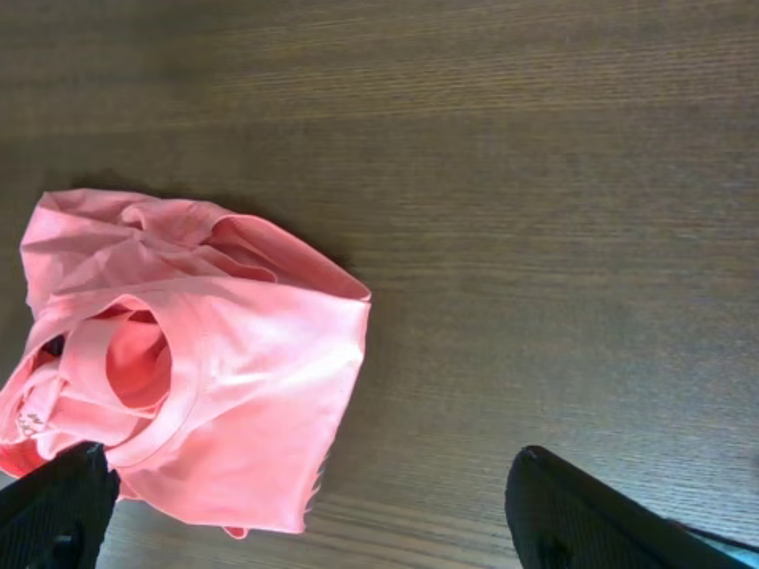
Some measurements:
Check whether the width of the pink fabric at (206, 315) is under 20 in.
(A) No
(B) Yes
(B) Yes

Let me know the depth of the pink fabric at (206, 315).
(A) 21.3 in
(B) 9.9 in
(B) 9.9 in

